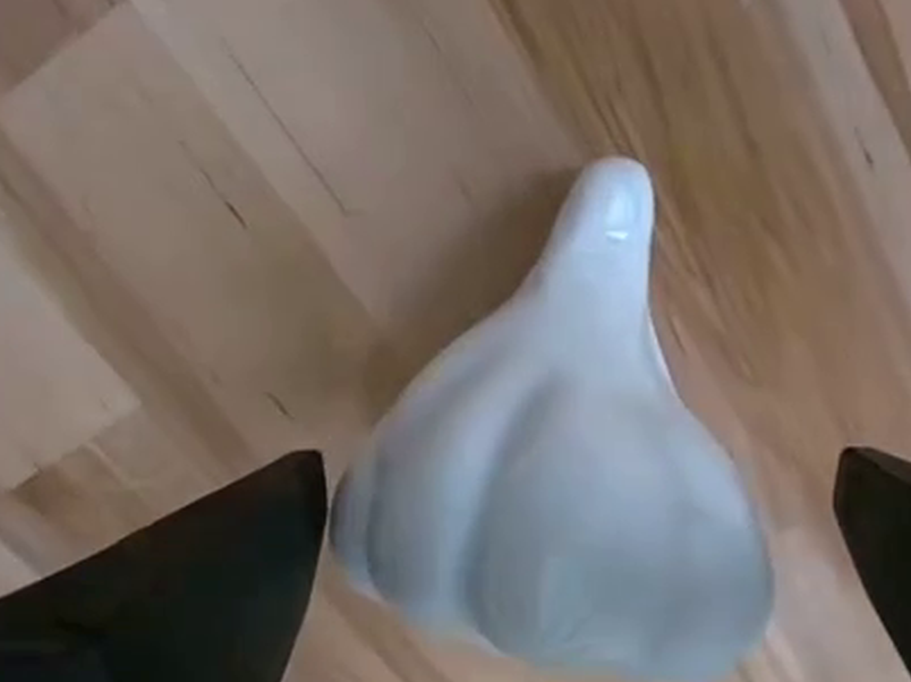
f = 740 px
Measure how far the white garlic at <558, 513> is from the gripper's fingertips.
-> 0.4 in.
